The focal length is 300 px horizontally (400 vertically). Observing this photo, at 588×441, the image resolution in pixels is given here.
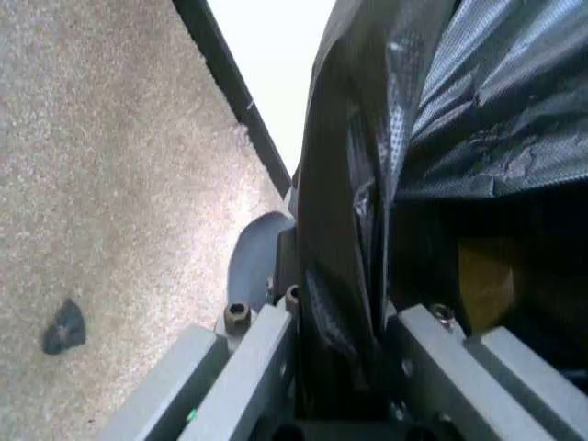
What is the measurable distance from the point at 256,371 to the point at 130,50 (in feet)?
1.336

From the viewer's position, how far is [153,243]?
43.5 cm

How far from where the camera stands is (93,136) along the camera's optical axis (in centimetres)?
34.4

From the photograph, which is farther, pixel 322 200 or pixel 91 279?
pixel 91 279

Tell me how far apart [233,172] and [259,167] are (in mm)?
91

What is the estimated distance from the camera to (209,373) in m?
0.078

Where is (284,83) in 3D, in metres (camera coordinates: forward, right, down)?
(0.474, -0.012, -0.167)

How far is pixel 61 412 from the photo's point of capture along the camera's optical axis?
1.113ft

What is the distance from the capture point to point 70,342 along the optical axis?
1.120 feet

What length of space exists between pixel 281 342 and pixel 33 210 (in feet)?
1.113

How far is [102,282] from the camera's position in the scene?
0.370 metres

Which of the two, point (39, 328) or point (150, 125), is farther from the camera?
point (150, 125)

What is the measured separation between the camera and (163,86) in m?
0.421

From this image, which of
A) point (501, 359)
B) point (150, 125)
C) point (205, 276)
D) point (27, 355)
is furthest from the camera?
point (205, 276)

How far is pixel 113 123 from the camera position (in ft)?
1.194

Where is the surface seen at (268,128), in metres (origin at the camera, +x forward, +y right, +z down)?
(0.573, -0.044, -0.137)

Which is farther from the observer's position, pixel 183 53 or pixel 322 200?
pixel 183 53

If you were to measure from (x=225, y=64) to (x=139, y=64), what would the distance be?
5.46 inches

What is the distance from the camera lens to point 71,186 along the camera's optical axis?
328 mm

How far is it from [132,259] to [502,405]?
43.3 cm

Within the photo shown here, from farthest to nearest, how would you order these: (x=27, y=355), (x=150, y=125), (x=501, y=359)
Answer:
1. (x=150, y=125)
2. (x=27, y=355)
3. (x=501, y=359)

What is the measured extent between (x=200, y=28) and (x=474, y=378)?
0.479m

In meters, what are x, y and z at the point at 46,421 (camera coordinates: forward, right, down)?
(0.327, -0.271, 0.164)
